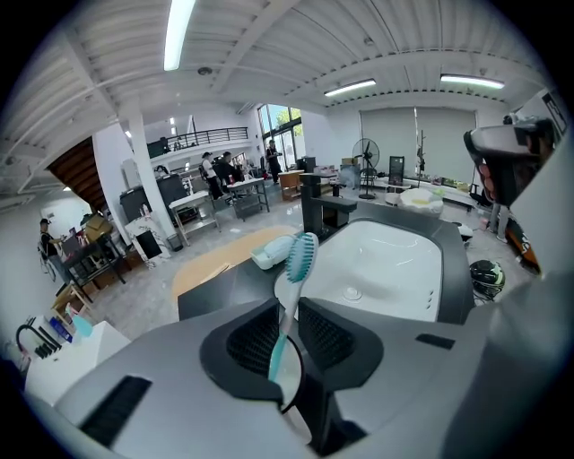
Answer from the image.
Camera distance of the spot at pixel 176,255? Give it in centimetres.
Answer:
It's roughly 188.2 centimetres from the lens.
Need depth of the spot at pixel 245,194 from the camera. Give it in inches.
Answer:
I'd say 131.2 inches.
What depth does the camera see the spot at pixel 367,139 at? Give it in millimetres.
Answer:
About 2416 millimetres from the camera.
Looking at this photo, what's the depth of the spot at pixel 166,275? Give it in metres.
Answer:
About 1.457 metres.
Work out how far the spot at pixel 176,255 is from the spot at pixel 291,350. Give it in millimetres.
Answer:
Estimated: 2571 millimetres.
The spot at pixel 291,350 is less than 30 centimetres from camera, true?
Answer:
yes
